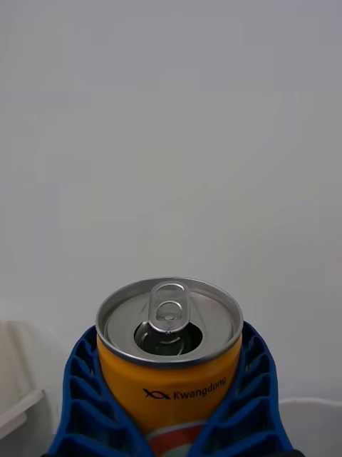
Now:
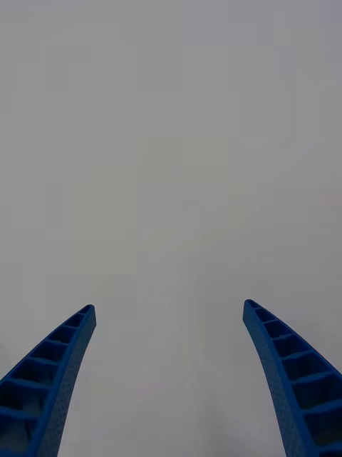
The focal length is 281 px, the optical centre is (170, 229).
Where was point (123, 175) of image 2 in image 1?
[159, 229]
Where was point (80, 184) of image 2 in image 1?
[131, 240]
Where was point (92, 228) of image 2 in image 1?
[144, 266]
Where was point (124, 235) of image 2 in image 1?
[166, 266]
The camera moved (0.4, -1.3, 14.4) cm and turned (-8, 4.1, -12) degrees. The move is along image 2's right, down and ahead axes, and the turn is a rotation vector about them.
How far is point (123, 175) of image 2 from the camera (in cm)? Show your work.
Same point in image 1: (159, 229)
Lens distortion: small
Without the rotation = (159, 229) rotated by (8, -4.1, 12) degrees = (143, 185)
Parallax in x = 143 - 123 = 20 px
Pixels from centre = 143 - 170 = -27 px
Depth = (focal length × move right - pixels from centre × move ahead) / parallax = (281 × 0.4 - (-27) × 14.4) / 20 = (112.4 - (-388.8)) / 20 = 501.2 / 20 = 25.1 cm
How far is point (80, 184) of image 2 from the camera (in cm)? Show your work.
Same point in image 1: (131, 240)
Lens distortion: small
Without the rotation = (131, 240) rotated by (8, -4.1, 12) degrees = (113, 190)
Parallax in x = 113 - 80 = 33 px
Pixels from centre = 113 - 170 = -57 px
Depth = (focal length × move right - pixels from centre × move ahead) / parallax = (281 × 0.4 - (-57) × 14.4) / 33 = (112.4 - (-820.8)) / 33 = 933.2 / 33 = 28.3 cm
